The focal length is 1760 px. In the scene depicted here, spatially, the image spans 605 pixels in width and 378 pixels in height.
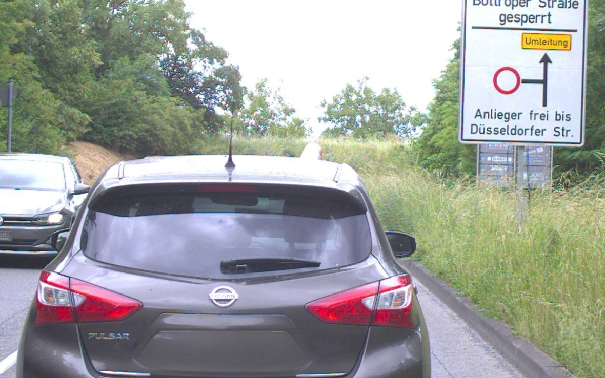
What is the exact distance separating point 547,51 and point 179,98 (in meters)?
52.0

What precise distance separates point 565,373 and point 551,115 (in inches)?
430

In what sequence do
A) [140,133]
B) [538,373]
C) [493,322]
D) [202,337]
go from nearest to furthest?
1. [202,337]
2. [538,373]
3. [493,322]
4. [140,133]

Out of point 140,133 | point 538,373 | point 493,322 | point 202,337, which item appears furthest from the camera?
point 140,133

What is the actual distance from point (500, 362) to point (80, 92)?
46.9 metres

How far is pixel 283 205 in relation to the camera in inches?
289

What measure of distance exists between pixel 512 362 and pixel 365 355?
657 centimetres

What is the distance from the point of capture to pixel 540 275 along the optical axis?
556 inches

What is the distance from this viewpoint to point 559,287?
13.4 meters

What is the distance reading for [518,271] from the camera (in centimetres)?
1540

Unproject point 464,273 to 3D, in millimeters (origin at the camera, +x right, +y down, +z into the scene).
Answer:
(1785, 921, 19364)

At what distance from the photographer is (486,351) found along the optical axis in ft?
46.3

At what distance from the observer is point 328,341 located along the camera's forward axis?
7.04 meters

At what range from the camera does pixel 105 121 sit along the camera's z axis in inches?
2786

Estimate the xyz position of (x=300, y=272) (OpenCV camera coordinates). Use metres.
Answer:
(-0.01, 0.33, 7.03)

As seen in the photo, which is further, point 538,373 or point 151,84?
point 151,84

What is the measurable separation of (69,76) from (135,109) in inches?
461

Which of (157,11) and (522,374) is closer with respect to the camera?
(522,374)

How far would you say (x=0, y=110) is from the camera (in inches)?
1508

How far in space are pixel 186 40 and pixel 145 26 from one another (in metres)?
4.34

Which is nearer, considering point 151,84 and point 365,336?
point 365,336

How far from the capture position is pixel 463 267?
19.8 metres

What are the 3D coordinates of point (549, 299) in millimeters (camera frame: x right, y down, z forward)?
(1911, 848, 13572)
